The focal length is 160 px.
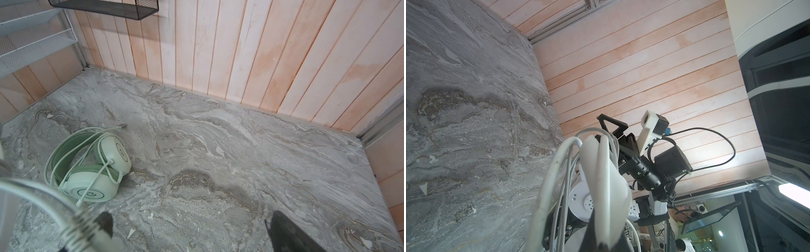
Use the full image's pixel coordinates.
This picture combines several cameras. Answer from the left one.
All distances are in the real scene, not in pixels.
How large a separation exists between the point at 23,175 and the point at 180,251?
44.3 centimetres

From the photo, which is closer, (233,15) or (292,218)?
(292,218)

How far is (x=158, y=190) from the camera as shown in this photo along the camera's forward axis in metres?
0.394

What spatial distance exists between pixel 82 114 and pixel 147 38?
359 mm

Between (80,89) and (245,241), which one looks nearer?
(245,241)

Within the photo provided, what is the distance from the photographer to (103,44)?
69.1 centimetres

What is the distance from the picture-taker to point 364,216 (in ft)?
1.328

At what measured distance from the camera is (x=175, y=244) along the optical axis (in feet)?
1.074

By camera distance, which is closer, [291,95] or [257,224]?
[257,224]

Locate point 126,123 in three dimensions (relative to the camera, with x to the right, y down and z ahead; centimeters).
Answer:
(-25.5, -0.7, 52.6)

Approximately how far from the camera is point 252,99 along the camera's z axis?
2.116 ft

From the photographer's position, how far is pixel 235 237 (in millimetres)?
348

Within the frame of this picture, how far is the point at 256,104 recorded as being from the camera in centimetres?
65.3

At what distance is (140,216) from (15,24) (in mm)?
624

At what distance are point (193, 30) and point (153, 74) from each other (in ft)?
0.848

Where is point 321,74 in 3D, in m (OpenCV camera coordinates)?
(0.363, -0.148, 0.526)

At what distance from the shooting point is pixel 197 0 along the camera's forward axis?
0.498 meters
